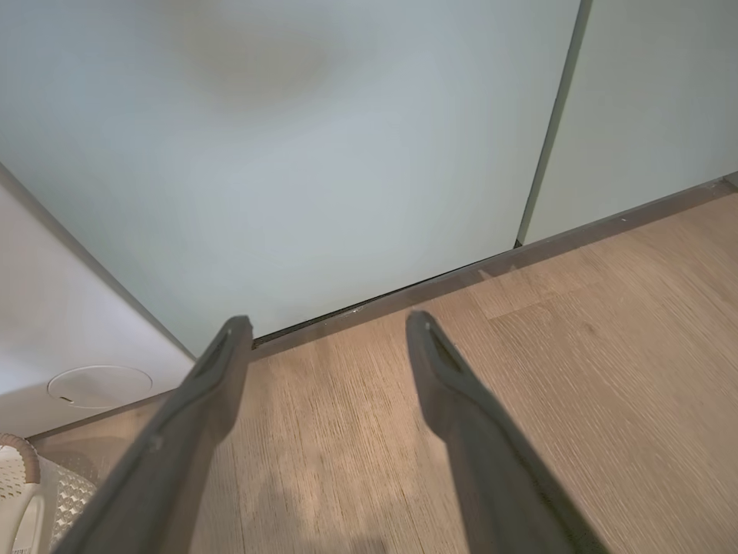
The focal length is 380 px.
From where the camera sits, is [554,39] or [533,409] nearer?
[554,39]

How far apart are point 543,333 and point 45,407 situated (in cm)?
63.7

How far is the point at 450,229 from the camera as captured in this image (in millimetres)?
423

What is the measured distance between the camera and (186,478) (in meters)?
0.063

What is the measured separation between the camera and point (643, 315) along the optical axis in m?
0.523

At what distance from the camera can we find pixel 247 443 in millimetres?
459

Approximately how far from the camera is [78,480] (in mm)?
387

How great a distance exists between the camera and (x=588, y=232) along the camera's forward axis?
615mm

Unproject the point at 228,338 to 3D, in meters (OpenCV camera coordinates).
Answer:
(-0.035, 0.015, 0.091)

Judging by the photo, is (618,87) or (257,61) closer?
(257,61)

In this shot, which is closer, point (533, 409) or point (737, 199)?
point (533, 409)

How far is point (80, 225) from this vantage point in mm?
259

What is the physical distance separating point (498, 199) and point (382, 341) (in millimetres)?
242

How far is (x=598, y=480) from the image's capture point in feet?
1.346

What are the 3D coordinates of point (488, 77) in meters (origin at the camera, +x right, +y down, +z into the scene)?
(0.092, -0.154, 0.297)

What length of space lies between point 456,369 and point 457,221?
34.4 centimetres

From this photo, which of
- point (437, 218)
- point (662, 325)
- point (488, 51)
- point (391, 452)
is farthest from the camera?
point (662, 325)

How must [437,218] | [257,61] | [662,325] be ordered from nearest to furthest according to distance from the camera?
[257,61]
[437,218]
[662,325]

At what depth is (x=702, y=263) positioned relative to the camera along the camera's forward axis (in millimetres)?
561

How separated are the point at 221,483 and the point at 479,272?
0.455 metres

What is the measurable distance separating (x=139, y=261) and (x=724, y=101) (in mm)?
615

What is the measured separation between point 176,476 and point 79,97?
0.242 meters

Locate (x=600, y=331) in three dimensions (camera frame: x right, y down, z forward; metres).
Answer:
(0.299, 0.070, 0.515)
